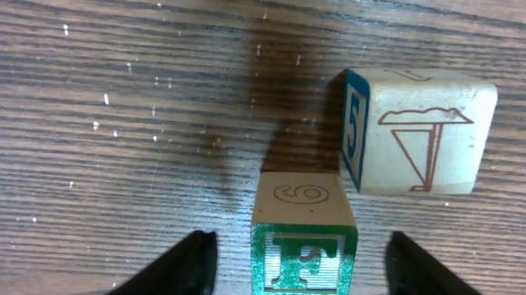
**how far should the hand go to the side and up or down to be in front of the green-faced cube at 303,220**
About 0.4 centimetres right and 1.7 centimetres up.

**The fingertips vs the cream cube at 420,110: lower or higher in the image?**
The fingertips are lower in the image.

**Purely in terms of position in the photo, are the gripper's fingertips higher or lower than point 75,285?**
In the photo, the gripper's fingertips appear higher than point 75,285.

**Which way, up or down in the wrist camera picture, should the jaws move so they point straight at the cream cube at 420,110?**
Camera frame says up.

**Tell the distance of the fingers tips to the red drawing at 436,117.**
I'd put it at 5.9 centimetres.

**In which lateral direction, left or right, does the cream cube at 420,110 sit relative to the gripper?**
From what I can see, right.

